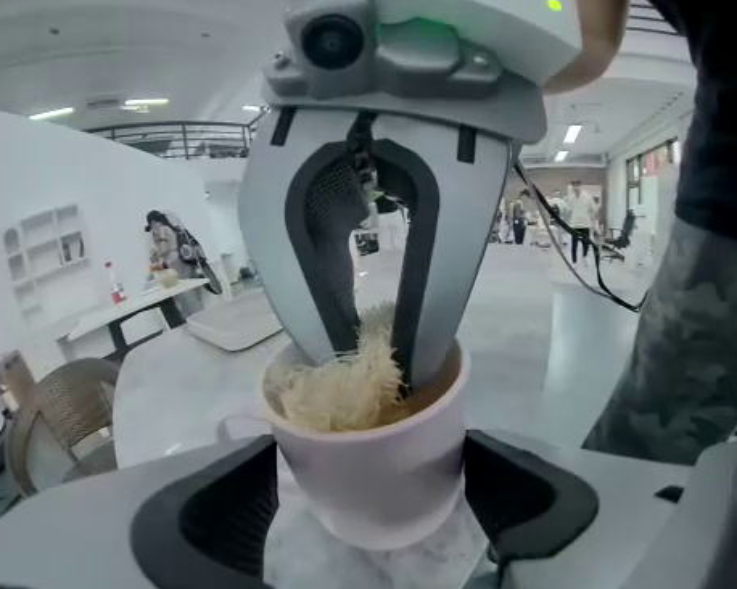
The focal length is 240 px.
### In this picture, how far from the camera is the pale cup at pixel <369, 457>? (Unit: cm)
5.3 centimetres.

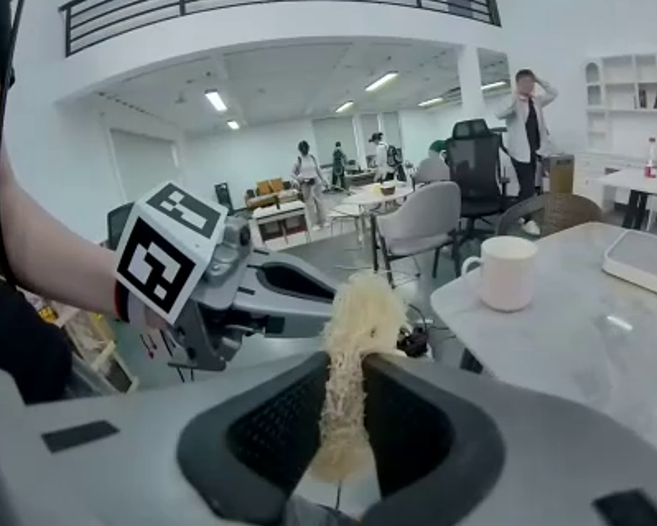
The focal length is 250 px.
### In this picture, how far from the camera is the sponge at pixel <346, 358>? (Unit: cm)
11.0 centimetres.

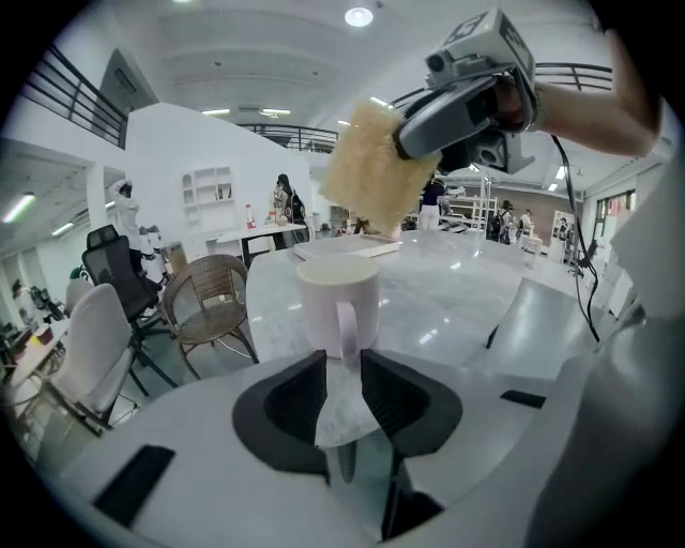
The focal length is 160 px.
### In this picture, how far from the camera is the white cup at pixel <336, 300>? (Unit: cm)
13.3 centimetres.

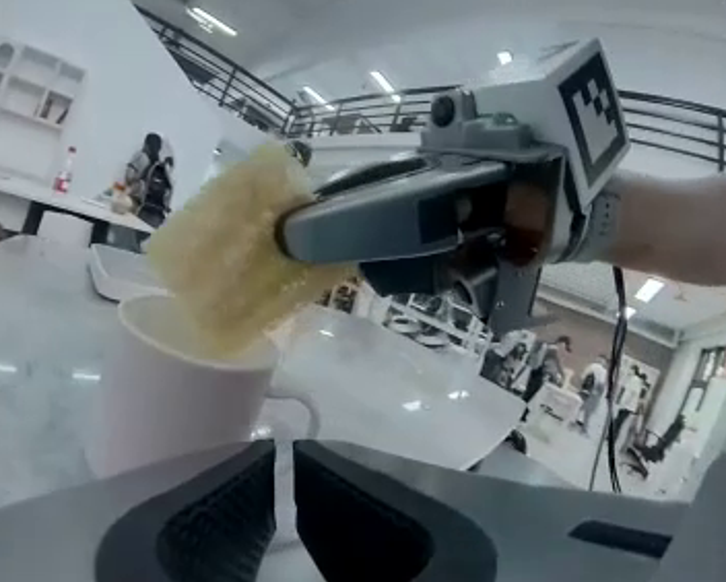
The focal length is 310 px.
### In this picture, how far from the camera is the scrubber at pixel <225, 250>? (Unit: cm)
11.4 centimetres.

